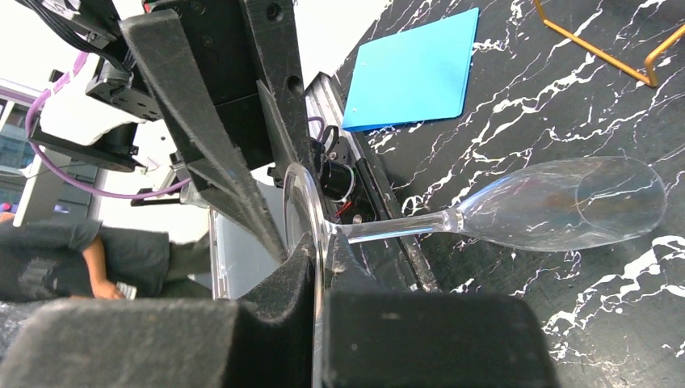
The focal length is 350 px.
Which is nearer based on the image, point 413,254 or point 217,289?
point 413,254

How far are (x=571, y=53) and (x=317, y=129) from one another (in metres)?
0.46

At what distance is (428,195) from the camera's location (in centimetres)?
47.0

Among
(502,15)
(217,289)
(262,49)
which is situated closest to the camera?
(262,49)

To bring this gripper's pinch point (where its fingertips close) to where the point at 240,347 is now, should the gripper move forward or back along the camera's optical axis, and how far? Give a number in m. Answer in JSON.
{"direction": "back", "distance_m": 0.113}

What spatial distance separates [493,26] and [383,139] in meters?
0.21

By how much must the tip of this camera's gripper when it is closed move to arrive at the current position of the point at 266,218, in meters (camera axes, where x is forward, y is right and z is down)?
(0.022, -0.029, -0.007)

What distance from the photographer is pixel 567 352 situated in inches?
12.26

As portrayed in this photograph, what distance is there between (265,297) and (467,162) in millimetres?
404

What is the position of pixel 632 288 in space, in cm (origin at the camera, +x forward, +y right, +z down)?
(28.8, 24.1, 7.6)

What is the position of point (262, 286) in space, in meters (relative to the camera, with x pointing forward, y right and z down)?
(0.087, -0.020, 0.022)

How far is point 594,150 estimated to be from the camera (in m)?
0.33

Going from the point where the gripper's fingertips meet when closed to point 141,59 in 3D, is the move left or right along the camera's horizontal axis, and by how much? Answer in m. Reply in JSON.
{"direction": "left", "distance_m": 0.075}

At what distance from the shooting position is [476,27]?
474 mm

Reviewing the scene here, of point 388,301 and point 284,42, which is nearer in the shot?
point 388,301

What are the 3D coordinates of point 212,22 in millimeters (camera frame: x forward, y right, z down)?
(157, -59, -79)

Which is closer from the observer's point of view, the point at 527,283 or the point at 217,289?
the point at 527,283

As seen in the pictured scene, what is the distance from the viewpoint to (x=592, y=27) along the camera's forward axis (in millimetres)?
361

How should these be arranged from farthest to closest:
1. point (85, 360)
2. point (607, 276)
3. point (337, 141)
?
point (337, 141), point (607, 276), point (85, 360)

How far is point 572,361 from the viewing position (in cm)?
30.7

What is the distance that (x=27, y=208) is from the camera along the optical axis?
77.0cm

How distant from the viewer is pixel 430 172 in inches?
18.77

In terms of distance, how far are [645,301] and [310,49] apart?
0.65 m

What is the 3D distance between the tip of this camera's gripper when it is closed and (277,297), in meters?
0.07

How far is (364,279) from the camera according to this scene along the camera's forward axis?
0.302 feet

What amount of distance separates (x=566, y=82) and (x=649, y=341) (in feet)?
0.83

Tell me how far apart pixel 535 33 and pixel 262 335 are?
1.585 feet
